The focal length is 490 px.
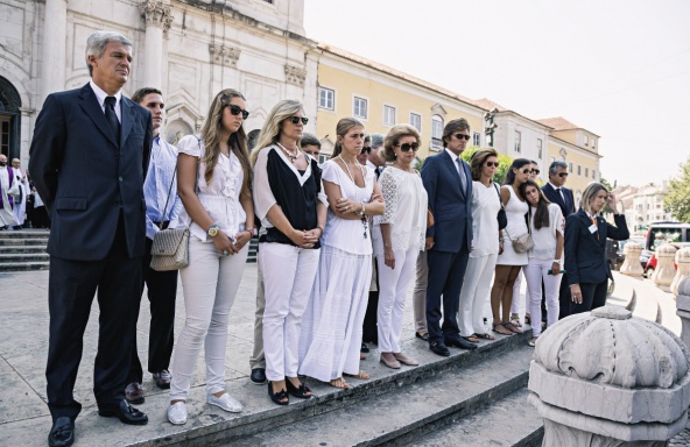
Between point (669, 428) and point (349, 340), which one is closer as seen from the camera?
point (669, 428)

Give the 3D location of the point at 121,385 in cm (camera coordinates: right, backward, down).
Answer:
(-140, -305, 102)

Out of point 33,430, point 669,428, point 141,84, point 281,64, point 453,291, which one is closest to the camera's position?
point 669,428

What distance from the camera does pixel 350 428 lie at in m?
3.36

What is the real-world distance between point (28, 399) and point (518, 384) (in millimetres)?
4197

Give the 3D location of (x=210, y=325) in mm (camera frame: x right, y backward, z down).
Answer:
(-928, -3358, 703)

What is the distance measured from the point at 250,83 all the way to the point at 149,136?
21.2 metres

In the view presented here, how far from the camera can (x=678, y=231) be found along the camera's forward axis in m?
21.1

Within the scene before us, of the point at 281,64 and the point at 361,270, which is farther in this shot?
the point at 281,64

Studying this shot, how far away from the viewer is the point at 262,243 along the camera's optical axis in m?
3.59

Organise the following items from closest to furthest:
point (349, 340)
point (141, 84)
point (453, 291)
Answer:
point (349, 340)
point (453, 291)
point (141, 84)

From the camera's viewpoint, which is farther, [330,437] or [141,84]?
[141,84]

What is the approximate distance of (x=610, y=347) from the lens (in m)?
2.17

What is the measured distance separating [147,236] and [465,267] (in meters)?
3.24

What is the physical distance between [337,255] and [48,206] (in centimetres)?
202

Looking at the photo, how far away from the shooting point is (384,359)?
14.5ft

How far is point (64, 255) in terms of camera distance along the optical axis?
2705 mm

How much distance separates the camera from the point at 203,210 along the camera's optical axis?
316 cm

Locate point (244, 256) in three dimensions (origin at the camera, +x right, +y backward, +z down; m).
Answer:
(-0.71, -3.41, 0.23)

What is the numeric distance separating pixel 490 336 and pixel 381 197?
8.05 ft

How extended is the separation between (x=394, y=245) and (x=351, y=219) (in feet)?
2.35

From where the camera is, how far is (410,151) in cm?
467

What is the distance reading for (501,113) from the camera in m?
48.3
